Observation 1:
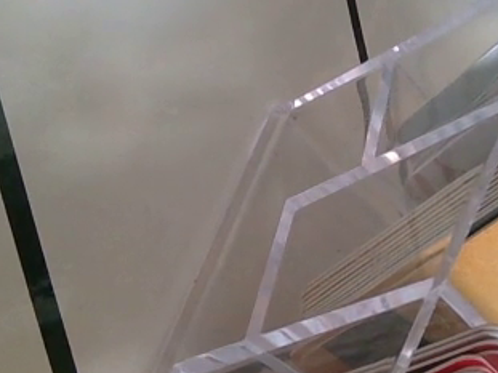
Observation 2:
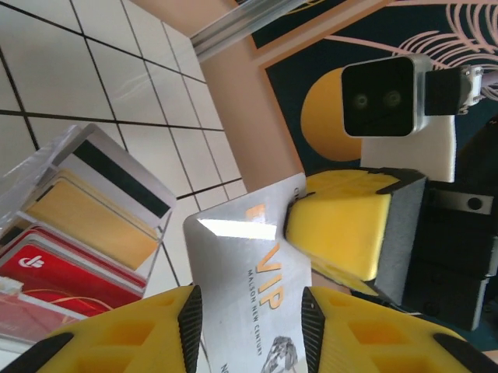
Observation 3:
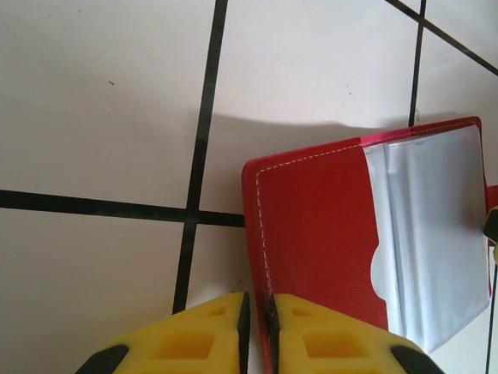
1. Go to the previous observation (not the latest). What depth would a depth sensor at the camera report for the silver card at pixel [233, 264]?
Roughly 9.9 cm.
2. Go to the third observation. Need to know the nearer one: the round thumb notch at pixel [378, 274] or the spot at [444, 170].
It's the round thumb notch at pixel [378, 274].
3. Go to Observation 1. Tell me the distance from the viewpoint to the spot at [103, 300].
Roughly 10.8 cm from the viewpoint.
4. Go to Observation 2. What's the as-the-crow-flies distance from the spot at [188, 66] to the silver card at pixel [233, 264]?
Approximately 53.2 cm.
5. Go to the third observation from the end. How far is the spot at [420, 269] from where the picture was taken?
It's roughly 10.0 cm from the lens.
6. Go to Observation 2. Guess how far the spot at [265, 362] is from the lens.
11.7 cm or so.
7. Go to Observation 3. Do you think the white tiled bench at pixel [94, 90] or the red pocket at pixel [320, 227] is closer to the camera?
Should be the white tiled bench.
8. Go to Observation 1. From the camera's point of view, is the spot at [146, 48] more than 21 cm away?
No
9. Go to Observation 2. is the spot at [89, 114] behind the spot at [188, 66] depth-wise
No
